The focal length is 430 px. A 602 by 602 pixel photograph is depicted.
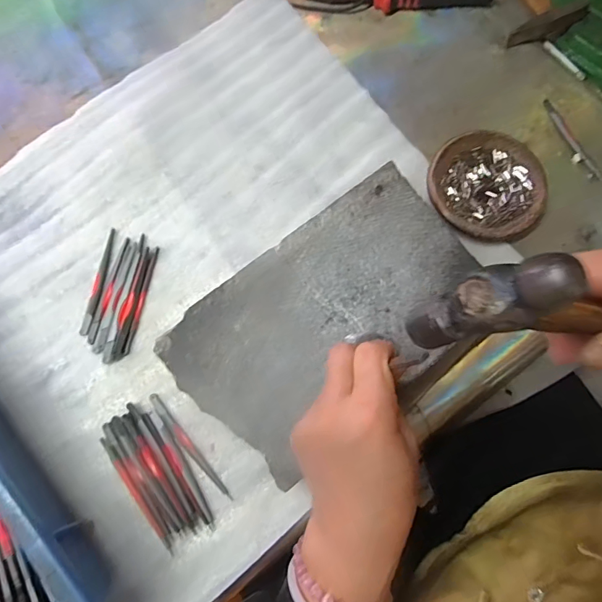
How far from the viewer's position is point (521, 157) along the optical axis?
0.423 metres

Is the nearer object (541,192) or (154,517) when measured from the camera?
(154,517)

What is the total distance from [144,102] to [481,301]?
0.424 meters

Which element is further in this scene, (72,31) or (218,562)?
(72,31)

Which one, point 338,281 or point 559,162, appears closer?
point 338,281

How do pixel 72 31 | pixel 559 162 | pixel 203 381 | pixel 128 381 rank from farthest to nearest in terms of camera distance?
pixel 72 31
pixel 559 162
pixel 128 381
pixel 203 381

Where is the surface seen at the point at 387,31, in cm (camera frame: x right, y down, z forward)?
(9.8, -30.5, 48.4)

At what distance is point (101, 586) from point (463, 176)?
0.472m

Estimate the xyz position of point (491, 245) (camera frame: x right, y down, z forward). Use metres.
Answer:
(0.182, -0.054, 0.409)

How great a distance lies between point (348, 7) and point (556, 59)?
241 mm

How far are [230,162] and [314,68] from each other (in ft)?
0.467

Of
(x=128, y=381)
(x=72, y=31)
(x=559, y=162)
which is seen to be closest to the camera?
(x=128, y=381)

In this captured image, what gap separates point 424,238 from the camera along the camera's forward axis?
35.0cm

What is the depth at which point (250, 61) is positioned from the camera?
17.84 inches

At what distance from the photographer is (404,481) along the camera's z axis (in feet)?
0.766

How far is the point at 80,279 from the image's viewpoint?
39.9cm

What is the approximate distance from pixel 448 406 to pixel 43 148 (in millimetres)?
460

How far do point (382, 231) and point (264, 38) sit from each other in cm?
27.1

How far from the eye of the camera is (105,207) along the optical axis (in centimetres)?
41.9

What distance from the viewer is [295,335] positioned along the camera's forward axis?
0.330 metres

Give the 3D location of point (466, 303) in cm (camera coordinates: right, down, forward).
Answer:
(5.6, 0.1, 14.4)

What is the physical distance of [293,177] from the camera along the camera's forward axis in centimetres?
42.5

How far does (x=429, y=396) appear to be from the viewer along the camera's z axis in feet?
1.212
